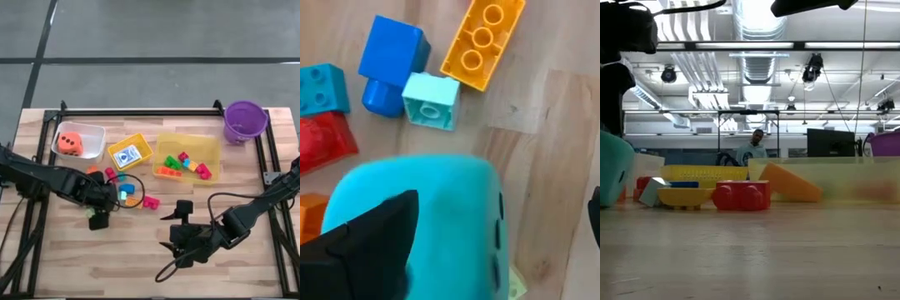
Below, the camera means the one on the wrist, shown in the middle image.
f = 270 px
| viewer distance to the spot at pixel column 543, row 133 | 7.5 inches. |
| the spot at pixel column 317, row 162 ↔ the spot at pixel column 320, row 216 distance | 1.6 inches. |
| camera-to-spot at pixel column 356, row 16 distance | 8.1 inches. |
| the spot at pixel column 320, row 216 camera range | 7.9 inches. |
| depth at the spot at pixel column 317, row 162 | 7.6 inches. |
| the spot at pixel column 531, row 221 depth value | 7.6 inches. |
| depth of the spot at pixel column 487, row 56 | 6.9 inches. |
